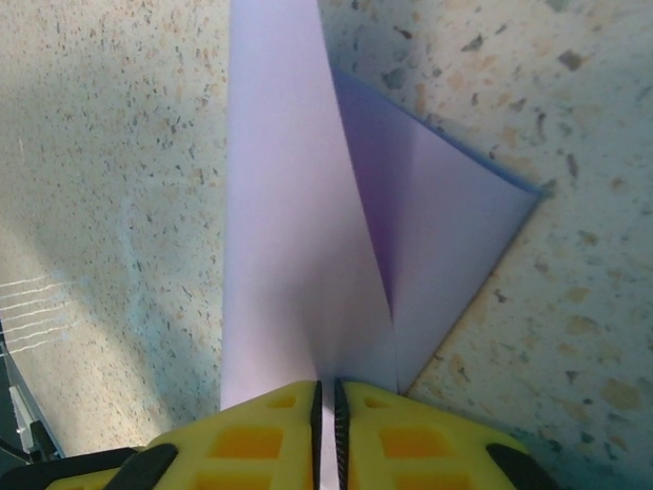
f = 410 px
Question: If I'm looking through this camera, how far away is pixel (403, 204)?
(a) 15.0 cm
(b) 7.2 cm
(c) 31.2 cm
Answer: (b) 7.2 cm

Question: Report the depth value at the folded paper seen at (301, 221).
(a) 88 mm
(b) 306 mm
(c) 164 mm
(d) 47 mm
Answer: (a) 88 mm

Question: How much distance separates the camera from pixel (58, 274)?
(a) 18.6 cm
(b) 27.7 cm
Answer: (b) 27.7 cm

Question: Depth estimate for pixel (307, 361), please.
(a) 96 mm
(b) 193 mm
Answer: (a) 96 mm

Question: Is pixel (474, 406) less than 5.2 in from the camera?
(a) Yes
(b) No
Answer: (a) Yes

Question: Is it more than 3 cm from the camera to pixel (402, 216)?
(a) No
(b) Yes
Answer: (b) Yes

